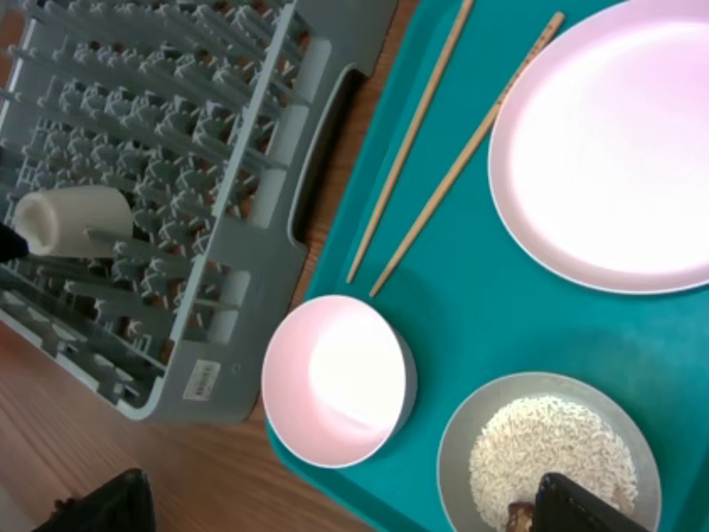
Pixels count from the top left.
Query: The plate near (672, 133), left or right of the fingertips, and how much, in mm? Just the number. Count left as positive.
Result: -201
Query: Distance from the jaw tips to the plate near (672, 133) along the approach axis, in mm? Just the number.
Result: 273
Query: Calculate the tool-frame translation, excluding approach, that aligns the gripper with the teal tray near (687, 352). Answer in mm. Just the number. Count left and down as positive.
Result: [-200, 87]
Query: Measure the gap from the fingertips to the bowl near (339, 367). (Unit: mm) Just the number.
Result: 332
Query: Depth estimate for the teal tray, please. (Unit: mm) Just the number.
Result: 314
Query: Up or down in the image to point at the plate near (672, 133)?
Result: up
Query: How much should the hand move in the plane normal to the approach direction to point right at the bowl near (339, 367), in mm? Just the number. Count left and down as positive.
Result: [3, 153]
